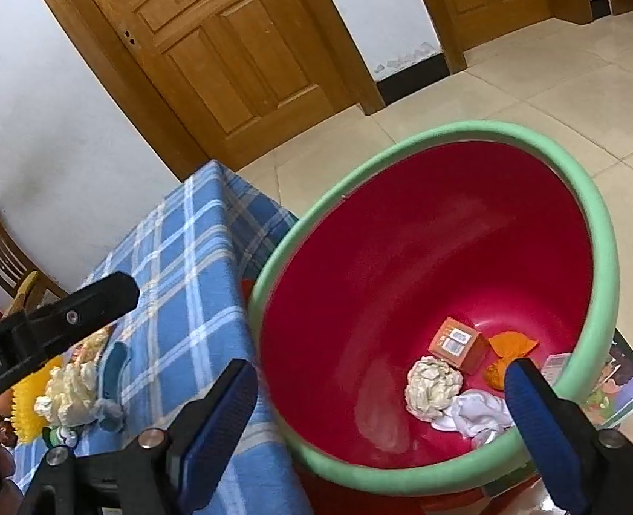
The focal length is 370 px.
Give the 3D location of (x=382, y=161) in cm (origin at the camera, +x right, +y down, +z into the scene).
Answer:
(5.1, -7.7, 28.7)

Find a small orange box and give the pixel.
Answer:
(457, 341)

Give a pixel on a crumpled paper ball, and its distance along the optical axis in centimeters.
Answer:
(432,383), 36.7 centimeters

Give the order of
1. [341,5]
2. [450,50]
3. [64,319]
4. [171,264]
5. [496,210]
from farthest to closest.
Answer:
1. [450,50]
2. [341,5]
3. [171,264]
4. [496,210]
5. [64,319]

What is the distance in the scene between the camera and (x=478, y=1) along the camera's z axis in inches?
57.22

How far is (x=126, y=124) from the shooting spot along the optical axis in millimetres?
1426

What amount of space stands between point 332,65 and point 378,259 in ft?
5.198

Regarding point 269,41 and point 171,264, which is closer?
point 171,264

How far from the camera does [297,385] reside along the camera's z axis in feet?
0.875

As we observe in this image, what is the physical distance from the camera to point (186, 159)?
5.432ft

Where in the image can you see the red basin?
(589,231)

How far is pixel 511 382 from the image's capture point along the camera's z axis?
0.102 meters

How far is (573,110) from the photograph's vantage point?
962 mm

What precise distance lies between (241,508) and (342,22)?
159.3 cm

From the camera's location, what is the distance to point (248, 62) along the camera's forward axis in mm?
1567

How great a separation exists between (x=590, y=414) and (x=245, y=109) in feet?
5.933

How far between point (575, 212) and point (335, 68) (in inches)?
67.32

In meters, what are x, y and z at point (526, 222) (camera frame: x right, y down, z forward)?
(0.163, -0.029, 0.258)

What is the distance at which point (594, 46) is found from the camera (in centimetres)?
114.7
